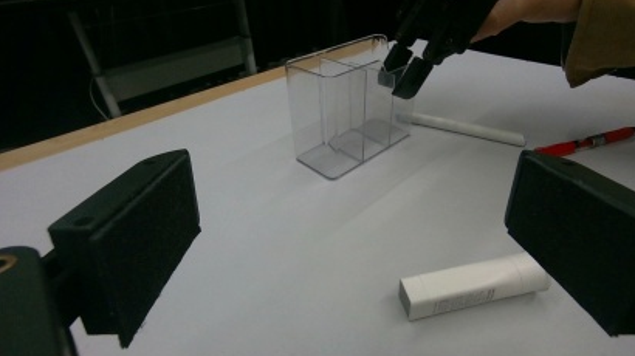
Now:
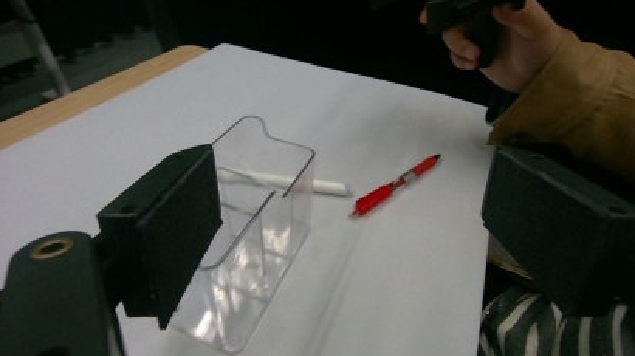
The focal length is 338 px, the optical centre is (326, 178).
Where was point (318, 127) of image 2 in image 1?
[494, 98]
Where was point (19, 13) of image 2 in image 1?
[242, 30]
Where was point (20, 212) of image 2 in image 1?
[261, 122]
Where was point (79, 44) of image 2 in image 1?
[271, 58]
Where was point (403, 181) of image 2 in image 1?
[590, 142]
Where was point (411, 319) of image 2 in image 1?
hidden
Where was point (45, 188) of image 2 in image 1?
[276, 111]
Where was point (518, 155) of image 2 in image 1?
on the gripper
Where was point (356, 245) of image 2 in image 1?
hidden
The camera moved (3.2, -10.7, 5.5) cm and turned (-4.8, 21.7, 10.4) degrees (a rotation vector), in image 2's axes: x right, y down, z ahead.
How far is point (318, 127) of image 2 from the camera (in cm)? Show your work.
Match in image 1: (494, 98)
Lens distortion: small
With the camera's turn undone = (494, 98) rotated by (4.8, -21.7, -10.4) degrees = (339, 60)
Parallax in y = 60 - 127 = -67 px
Pixels from centre = 60 - 178 = -118 px
Depth = (focal length · move down - pixels from centre · move ahead) / parallax = (338 · (-10.7) - (-118) · 5.5) / (-67) = (-3616.6 - (-649)) / (-67) = -2967.6 / (-67) = 44.3 cm
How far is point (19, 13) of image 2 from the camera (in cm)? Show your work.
Match in image 1: (242, 30)
Lens distortion: small
With the camera's turn undone = (242, 30) rotated by (4.8, -21.7, -10.4) degrees = (37, -6)
Parallax in y = -6 - 13 = -19 px
Pixels from centre = -6 - 178 = -184 px
Depth = (focal length · move down - pixels from centre · move ahead) / parallax = (338 · (-10.7) - (-184) · 5.5) / (-19) = (-3616.6 - (-1012)) / (-19) = -2604.6 / (-19) = 137.1 cm
